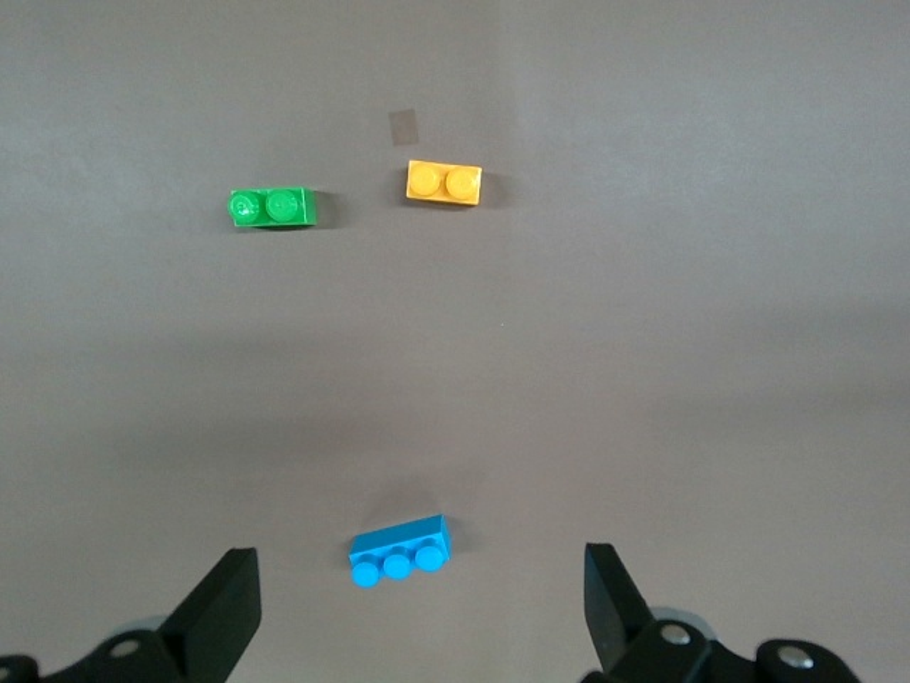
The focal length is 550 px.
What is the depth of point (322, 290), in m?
0.524
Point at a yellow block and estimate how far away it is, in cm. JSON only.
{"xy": [445, 185], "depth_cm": 47.0}
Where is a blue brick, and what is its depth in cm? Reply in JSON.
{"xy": [398, 548], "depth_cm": 53.7}
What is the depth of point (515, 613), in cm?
59.6
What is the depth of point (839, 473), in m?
0.565
